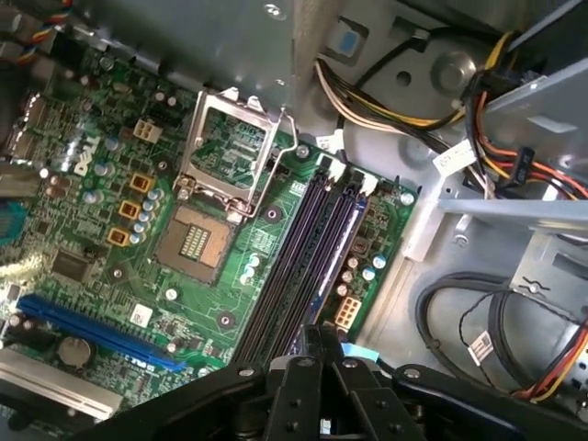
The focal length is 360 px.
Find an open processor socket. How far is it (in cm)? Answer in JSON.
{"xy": [197, 239], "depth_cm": 22.9}
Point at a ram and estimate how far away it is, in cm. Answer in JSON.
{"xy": [338, 244], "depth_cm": 21.7}
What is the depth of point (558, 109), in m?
0.15
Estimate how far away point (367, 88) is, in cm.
23.2
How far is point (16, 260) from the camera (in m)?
0.23
